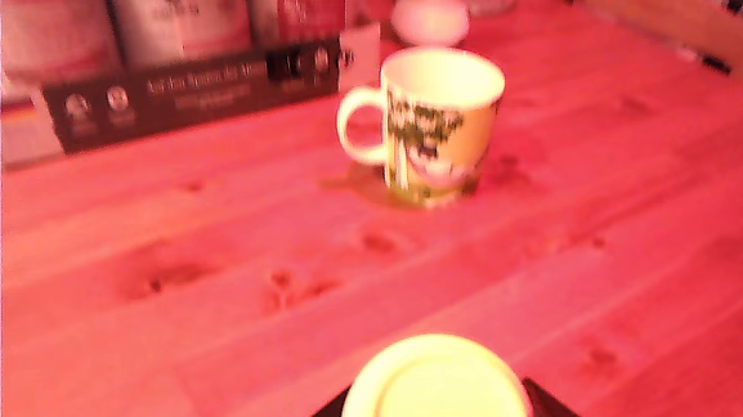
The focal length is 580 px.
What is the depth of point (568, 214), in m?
0.410
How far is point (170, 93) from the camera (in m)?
0.418
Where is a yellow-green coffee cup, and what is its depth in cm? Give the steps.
Position in the image: (416, 158)
Edges: (342, 100), (490, 141)
Size in the image = sqrt((490 - 342)^2 + (141 - 100)^2) = 154 px
Physical size: about 9.5 cm
Distance = focal length * physical size / size in the image = 580 * 9.5 / 154 = 35.8 cm
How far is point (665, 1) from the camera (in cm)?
65.6
